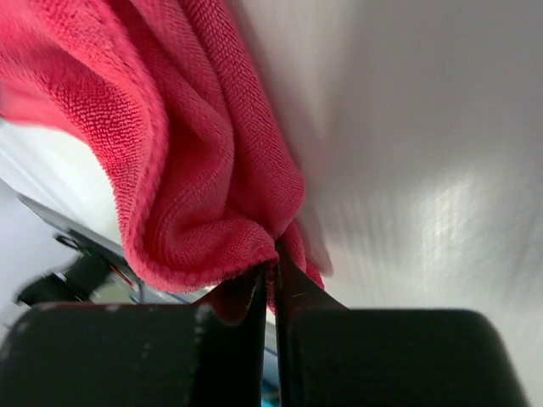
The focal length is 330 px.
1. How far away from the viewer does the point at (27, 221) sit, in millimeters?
~748 millimeters
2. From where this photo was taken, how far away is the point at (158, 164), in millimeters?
~108 millimeters
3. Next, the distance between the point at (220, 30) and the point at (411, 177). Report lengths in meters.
~0.075 meters
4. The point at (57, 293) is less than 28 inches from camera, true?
Yes
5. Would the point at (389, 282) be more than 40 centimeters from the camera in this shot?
No
